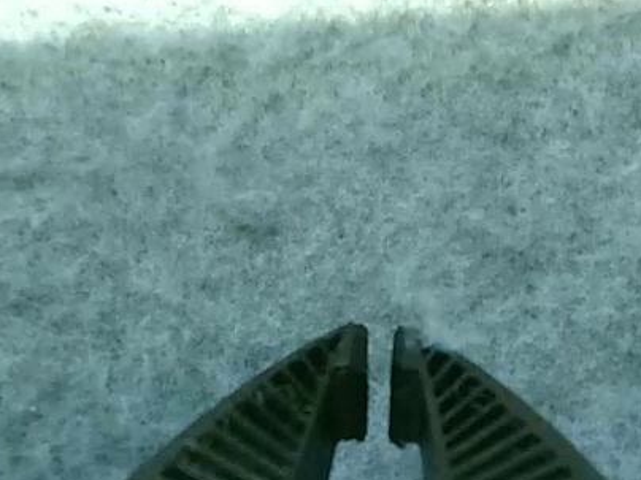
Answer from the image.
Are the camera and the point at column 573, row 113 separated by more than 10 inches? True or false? false
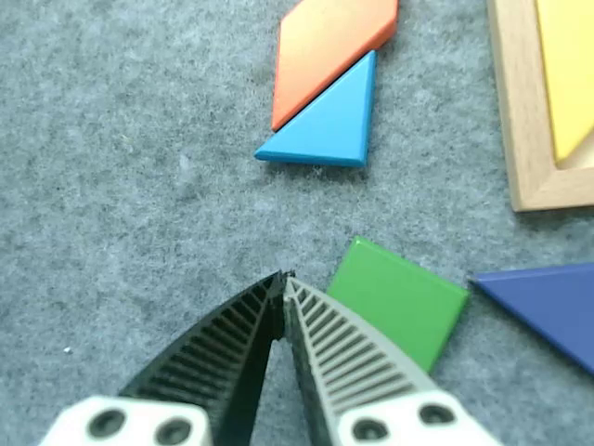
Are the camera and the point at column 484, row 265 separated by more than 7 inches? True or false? false
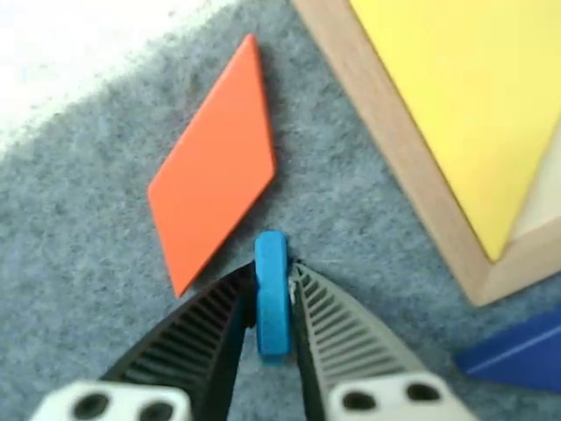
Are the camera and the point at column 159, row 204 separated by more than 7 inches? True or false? false
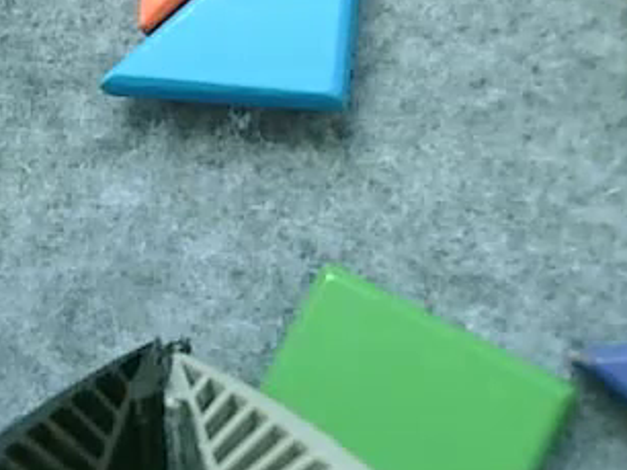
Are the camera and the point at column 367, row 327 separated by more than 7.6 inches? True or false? false
